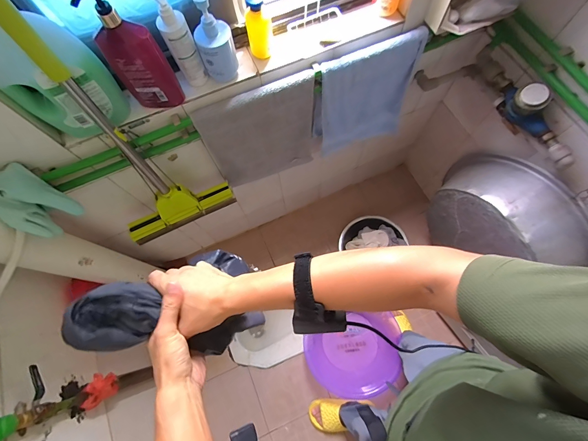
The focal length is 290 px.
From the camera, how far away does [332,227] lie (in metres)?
1.530

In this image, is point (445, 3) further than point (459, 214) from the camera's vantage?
No

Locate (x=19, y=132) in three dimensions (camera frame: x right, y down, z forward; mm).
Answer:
(-537, -172, 557)

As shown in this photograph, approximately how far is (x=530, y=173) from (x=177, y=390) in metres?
1.135

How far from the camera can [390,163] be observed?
169.5 cm

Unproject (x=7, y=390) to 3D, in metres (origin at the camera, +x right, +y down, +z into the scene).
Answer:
(-0.613, 0.364, 0.610)

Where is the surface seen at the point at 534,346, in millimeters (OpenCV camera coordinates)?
(176, 92, 209)

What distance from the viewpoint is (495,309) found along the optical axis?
0.763ft

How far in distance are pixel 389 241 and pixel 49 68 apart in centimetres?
128.6

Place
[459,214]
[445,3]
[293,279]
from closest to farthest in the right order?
[293,279]
[445,3]
[459,214]

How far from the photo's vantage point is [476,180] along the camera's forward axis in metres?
1.047

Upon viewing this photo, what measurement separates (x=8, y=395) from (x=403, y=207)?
178.5 cm

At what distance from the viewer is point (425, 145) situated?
1.434m

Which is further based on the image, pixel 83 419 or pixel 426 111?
pixel 426 111

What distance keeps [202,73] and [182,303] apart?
0.530m

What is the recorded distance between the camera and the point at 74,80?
498 millimetres

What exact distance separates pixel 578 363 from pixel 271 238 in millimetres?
1347

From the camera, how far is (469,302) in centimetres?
25.1

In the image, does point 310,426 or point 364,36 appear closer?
point 364,36

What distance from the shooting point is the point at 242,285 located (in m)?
0.344

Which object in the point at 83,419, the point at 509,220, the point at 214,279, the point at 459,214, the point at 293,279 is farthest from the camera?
the point at 459,214

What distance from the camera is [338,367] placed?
4.221 feet

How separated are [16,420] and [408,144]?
172.6 cm
